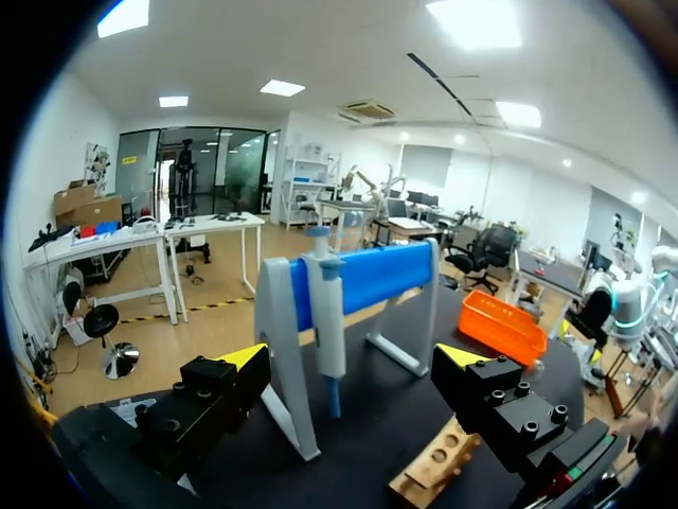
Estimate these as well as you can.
The front-to-back separation from the pipette at pixel <325, 319> back to the surface at <275, 93> is 268.9 cm.
The pipette at pixel <325, 319> and the surface at <482, 172> sit about 561.9 cm from each other.
Measured in 3D, the distance from the surface at <386, 443> to the surface at <275, 93> is 436.7 cm.
The surface at <405, 436> sits 27.9 cm from the camera.
The distance between the lens and the surface at <482, 172> is 429.7 cm.
Seen from the camera, of the surface at <226, 364> and the surface at <199, 269> the further one is the surface at <199, 269>.
